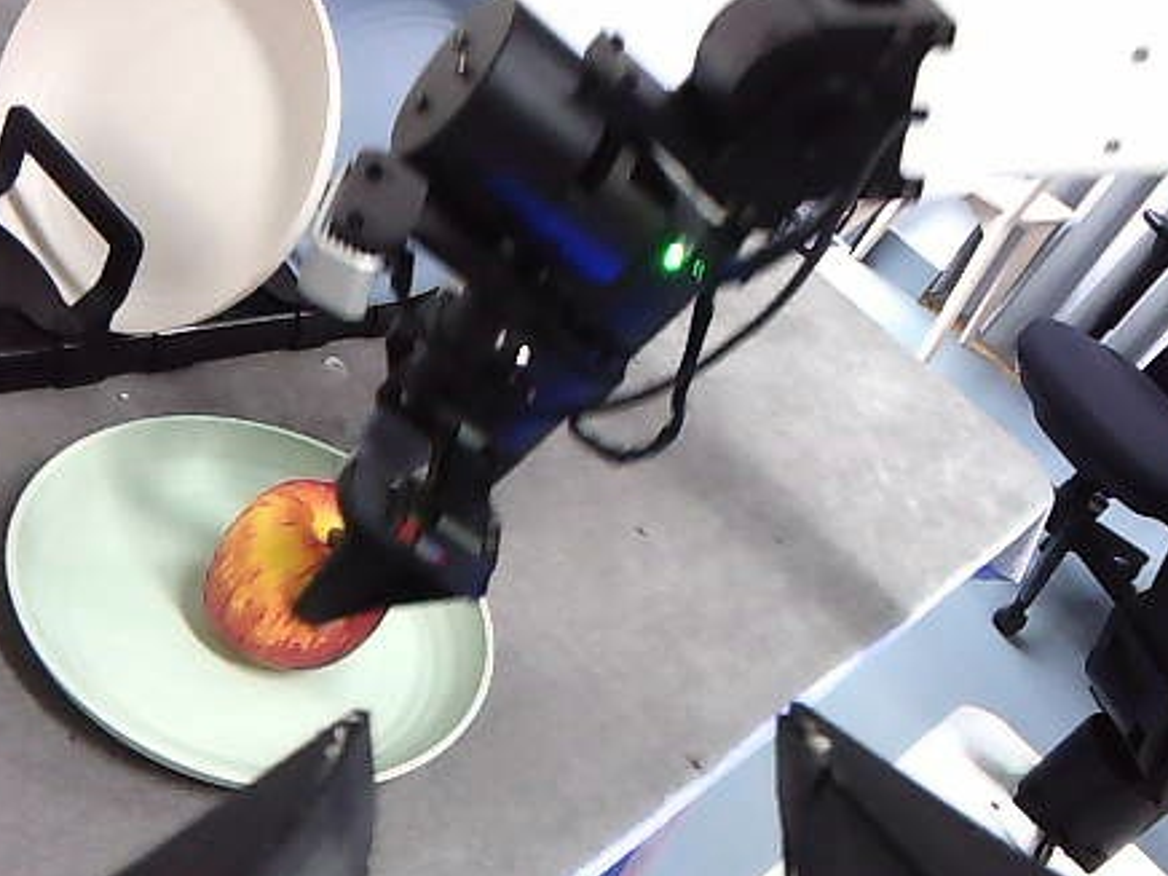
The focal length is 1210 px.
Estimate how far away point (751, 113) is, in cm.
35.9
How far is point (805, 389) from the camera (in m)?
0.949
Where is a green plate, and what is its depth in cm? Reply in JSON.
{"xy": [124, 513], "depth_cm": 51.3}
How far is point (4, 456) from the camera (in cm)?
51.4
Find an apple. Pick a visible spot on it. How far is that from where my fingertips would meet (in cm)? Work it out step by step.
Where the fingertips would meet: pixel (576, 748), depth ≈ 13.3 cm
Apple: pixel (279, 539), depth ≈ 45.4 cm
Forward = object depth - fingertip depth = 45.4 - 13.3 = 32.1 cm
Right of the fingertips ≈ -11.1 cm
Down from the fingertips ≈ -1.3 cm
Total distance = sqrt(forward^2 + right^2 + down^2) = sqrt(32.1^2 + (-11.1)^2 + (-1.3)^2) = 34.0 cm
